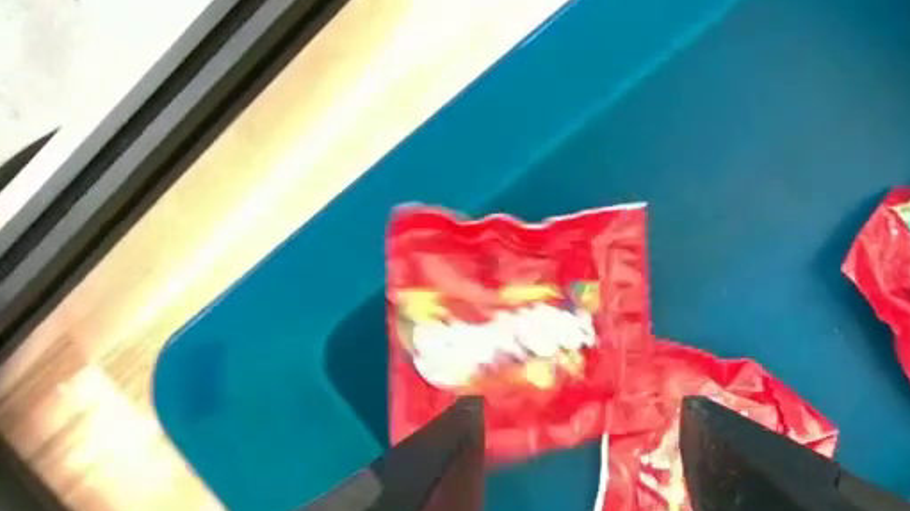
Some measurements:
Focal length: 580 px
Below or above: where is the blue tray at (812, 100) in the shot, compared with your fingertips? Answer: above
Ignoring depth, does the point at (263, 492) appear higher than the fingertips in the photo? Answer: no
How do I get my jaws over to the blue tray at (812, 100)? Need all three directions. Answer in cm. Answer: 7.8 to the right / 5.8 up / 9.7 forward
